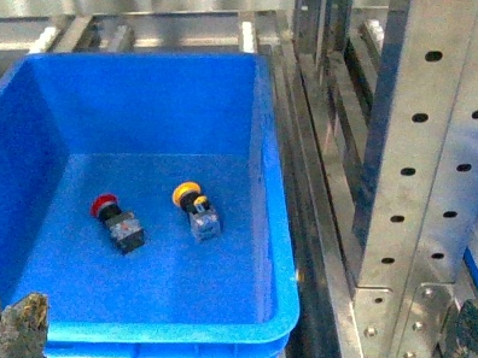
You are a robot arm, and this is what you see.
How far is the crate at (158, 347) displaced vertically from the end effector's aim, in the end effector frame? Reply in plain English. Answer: The crate at (158, 347) is 18.5 centimetres down.
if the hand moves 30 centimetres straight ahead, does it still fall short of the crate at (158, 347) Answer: No.
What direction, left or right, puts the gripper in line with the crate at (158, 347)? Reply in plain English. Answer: left
